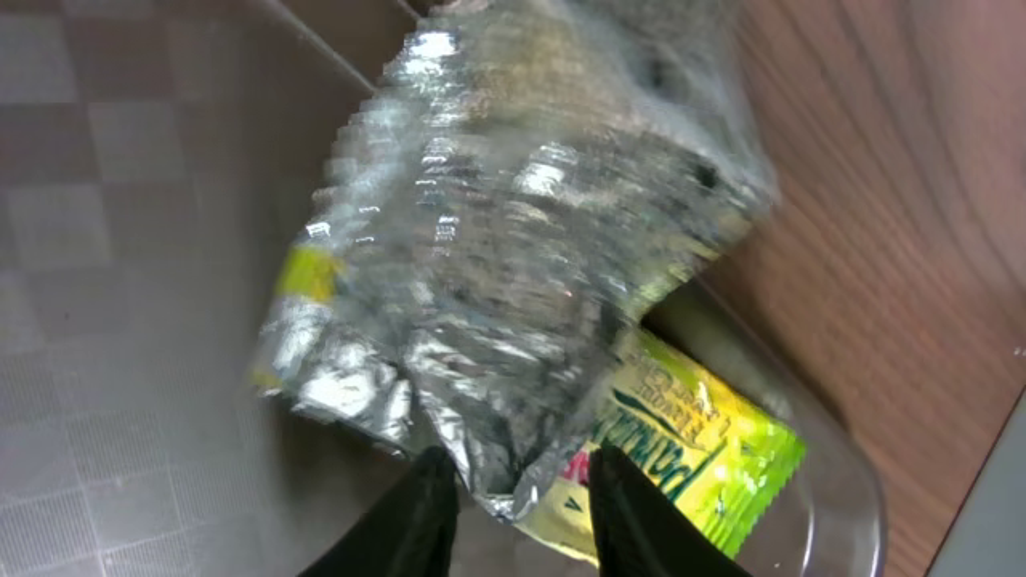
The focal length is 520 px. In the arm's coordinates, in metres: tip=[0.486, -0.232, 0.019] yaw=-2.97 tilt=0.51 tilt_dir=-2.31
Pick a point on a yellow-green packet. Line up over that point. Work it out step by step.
Yellow-green packet: pixel (710, 447)
Going straight down, the gripper lands at: (510, 473)
Error right in the image: about 0.054 m
Error up in the image: about -0.007 m (measured parallel to the ground, though from here the point appears above the landing spot)
Image right, in the arm's axes = (cos(yaw), sin(yaw)) = (cos(-2.97), sin(-2.97)) = (-0.985, -0.171)
Image up, in the arm's axes = (-sin(yaw), cos(yaw)) = (0.171, -0.985)
Move = error right * image right + error up * image up = 0.054 * (-0.985, -0.171) + (-0.007) * (0.171, -0.985) = (-0.054, -0.002) m
Target = tip + move = (0.486, -0.232) + (-0.054, -0.002) = (0.432, -0.234) m
Distance to move = sqrt((-0.054)^2 + (-0.002)^2) = 0.054 m
Lined up to begin with (within 0.02 m)? 0.054 >= 0.02, so no
